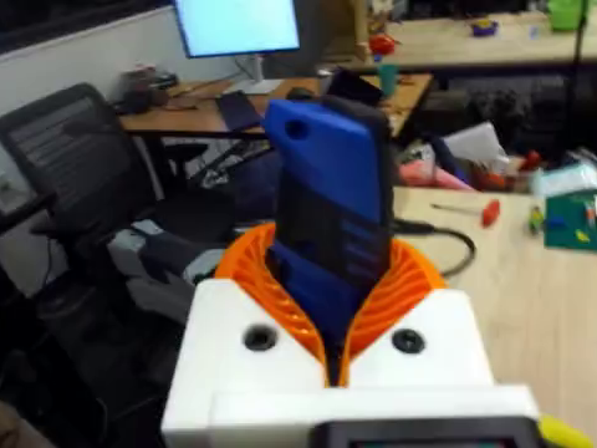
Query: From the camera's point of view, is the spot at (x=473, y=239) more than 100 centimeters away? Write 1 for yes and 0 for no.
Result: 0
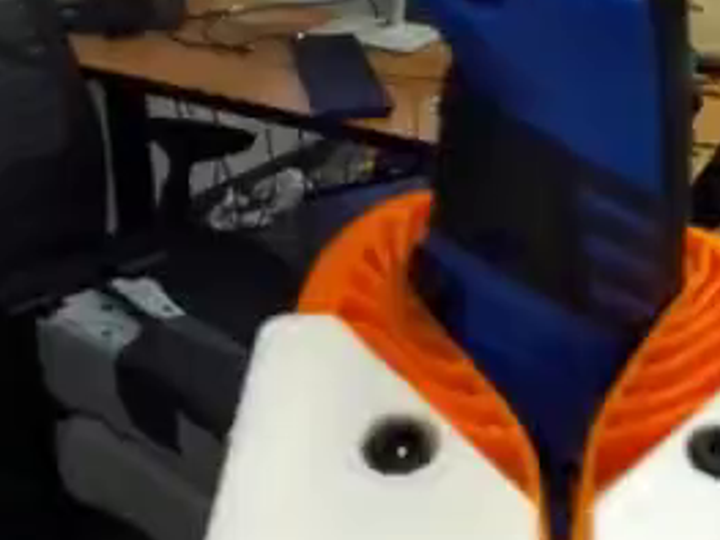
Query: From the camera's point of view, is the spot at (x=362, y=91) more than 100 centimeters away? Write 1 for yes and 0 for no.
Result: 1
